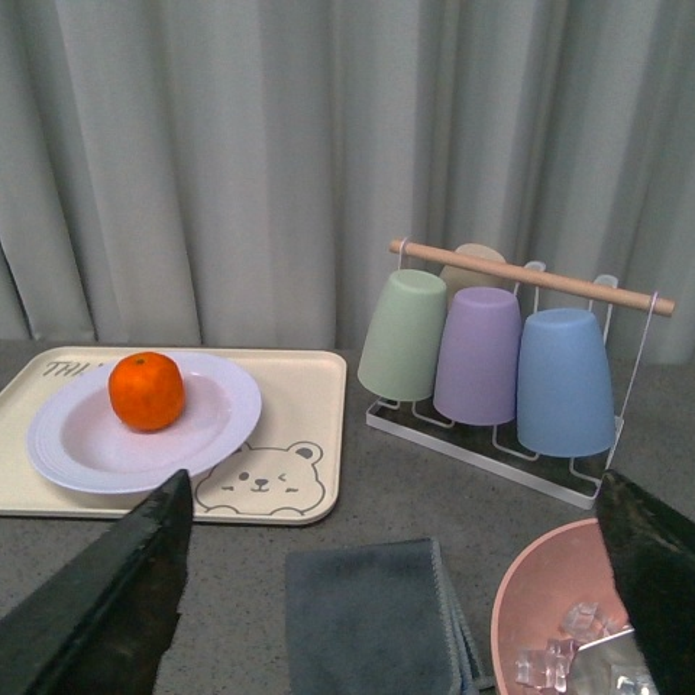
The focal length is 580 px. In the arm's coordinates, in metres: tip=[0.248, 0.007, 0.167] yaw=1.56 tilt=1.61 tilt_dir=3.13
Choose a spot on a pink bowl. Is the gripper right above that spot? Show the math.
Pink bowl: pixel (555, 607)
Where the gripper would land: below the picture
Offset right in the picture ≈ 0.123 m
Offset up in the picture ≈ 0.168 m
Picture right, in the arm's axes = (cos(yaw), sin(yaw)) = (cos(1.56), sin(1.56)) = (0.011, 1.000)
Picture up, in the arm's axes = (-sin(yaw), cos(yaw)) = (-1.000, 0.011)
Move = offset right × picture right + offset up × picture up = 0.123 × (0.011, 1.000) + 0.168 × (-1.000, 0.011) = (-0.167, 0.125) m
New position = tip + move = (0.248, 0.007) + (-0.167, 0.125) = (0.081, 0.132) m
Distance to move = √((-0.167)² + 0.125²) = 0.209 m
Lined up (within 0.02 m)? 0.209 ≥ 0.02, so no
